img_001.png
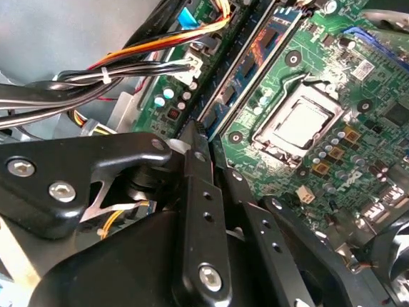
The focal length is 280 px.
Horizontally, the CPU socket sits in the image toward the right.
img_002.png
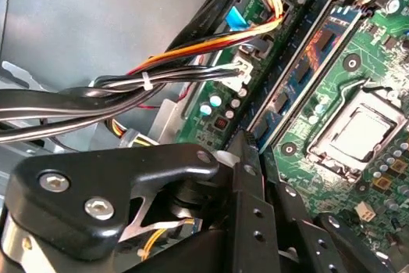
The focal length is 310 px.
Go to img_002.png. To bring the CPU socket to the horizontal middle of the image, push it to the left.
